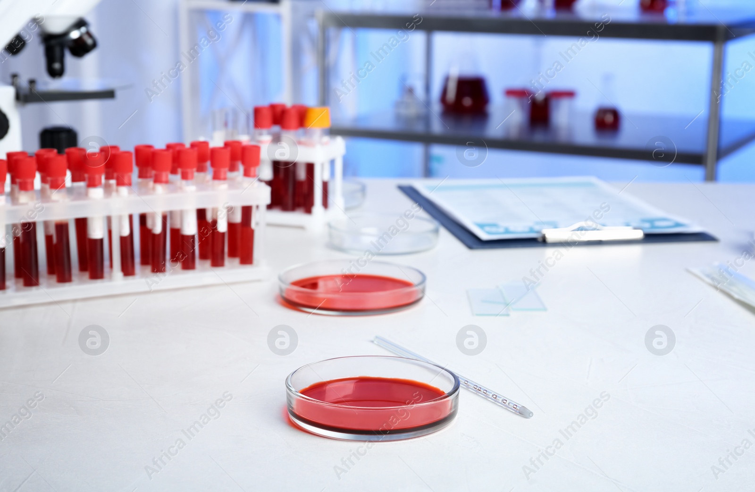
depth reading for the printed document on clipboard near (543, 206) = 108.5 cm
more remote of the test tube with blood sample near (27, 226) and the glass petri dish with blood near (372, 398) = the test tube with blood sample
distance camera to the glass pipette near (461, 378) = 71.1 cm
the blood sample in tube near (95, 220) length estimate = 9.1 cm
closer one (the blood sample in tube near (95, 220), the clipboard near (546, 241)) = the blood sample in tube
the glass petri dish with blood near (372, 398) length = 9.8 cm
